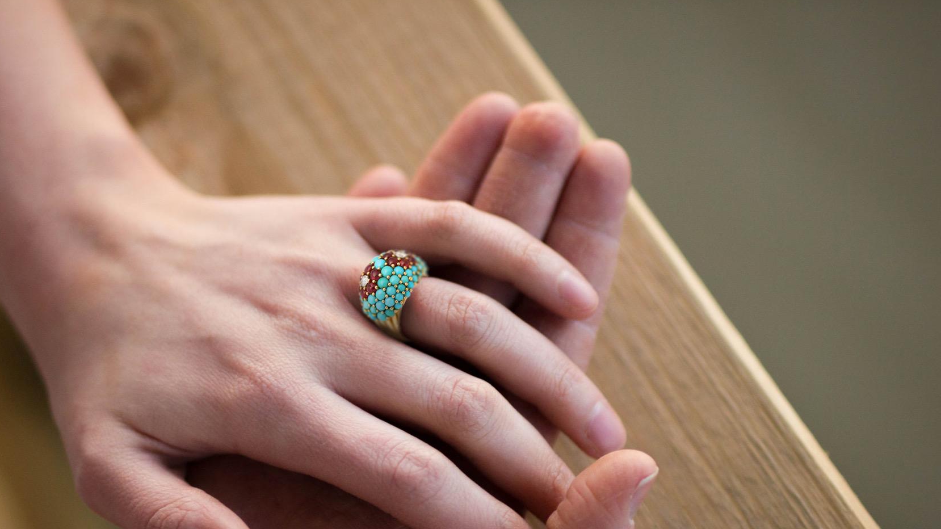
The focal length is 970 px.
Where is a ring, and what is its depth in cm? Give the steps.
Pixel: (389, 288)
Opposite edges: (377, 326), (402, 252)
Apparent span = √((402 - 377)² + (326 - 252)²) = 78 px
Actual span ≈ 2.2 cm
Distance = focal length × actual span / apparent span = 970 × 2.2 / 78 = 27.4 cm
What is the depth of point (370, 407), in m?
0.272
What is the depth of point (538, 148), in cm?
29.0
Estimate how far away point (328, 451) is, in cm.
25.8
